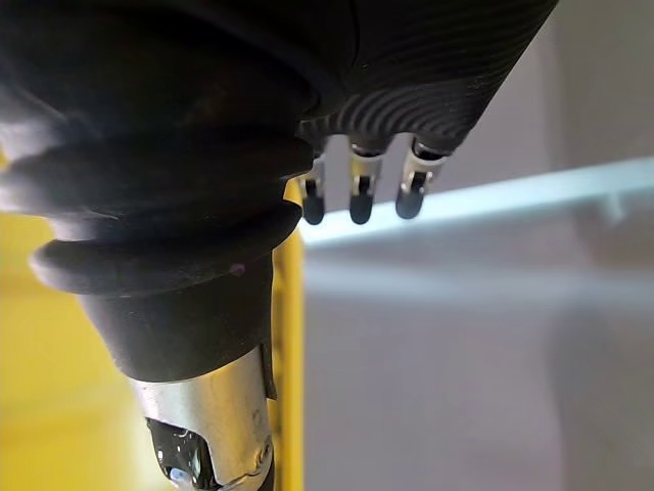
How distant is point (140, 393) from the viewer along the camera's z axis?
0.080 m

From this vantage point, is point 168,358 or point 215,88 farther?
point 168,358

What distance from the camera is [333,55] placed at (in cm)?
6.0

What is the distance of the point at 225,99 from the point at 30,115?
30 millimetres

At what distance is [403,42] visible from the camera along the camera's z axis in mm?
64

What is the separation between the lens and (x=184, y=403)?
7.9cm

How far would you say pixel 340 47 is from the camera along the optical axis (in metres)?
0.060

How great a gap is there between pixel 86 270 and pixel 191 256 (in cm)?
2.0

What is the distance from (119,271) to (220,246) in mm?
20

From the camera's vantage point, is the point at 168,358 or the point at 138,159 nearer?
the point at 138,159

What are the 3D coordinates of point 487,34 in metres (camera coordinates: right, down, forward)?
(0.035, -0.047, 0.064)

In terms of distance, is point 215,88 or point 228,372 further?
point 228,372

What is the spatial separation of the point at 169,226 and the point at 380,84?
0.061 meters

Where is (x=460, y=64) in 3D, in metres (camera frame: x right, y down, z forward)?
(0.034, -0.046, 0.073)

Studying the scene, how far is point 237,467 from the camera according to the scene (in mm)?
88

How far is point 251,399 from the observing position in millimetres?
88

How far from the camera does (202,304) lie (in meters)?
0.070

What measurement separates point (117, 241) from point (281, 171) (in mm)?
36

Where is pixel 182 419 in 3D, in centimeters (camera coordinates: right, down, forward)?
(-3.6, 4.2, 8.0)

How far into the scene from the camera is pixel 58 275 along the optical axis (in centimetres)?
6.1
